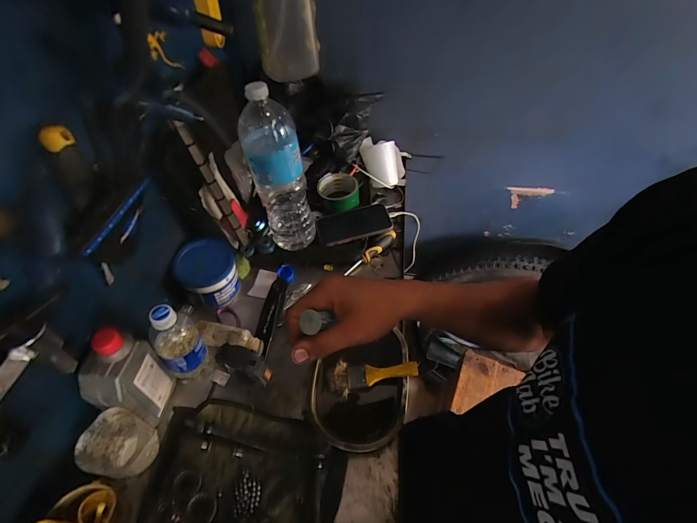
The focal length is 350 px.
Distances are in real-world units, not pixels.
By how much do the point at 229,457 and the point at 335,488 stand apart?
0.157 meters

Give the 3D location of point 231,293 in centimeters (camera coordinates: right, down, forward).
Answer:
(-22.0, 6.0, 65.0)

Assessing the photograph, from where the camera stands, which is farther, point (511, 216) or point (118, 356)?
point (511, 216)

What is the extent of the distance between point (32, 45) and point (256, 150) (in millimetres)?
266

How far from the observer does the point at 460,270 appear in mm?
1080

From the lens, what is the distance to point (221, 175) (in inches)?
26.24

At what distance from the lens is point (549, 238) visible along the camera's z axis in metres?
1.131

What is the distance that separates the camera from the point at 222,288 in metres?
0.628

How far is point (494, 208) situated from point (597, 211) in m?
0.296

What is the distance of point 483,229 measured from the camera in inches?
46.14

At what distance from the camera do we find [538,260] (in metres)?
1.014

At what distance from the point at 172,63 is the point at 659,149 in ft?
3.779

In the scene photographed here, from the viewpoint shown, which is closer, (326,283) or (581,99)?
(326,283)

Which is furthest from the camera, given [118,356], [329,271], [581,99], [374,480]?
[581,99]

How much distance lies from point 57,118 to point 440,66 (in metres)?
0.608

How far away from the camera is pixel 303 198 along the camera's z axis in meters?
0.656

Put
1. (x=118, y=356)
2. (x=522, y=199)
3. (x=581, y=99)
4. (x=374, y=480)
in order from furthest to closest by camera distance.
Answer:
(x=522, y=199) > (x=581, y=99) > (x=374, y=480) > (x=118, y=356)

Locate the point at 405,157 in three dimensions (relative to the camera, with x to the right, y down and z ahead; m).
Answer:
(0.156, -0.287, 0.954)

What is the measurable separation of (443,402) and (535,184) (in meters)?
0.840

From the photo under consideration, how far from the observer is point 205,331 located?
595mm

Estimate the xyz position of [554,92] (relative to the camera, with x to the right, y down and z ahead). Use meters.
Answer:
(0.483, -0.396, 0.809)

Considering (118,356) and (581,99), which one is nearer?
(118,356)

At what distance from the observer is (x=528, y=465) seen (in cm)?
25.0
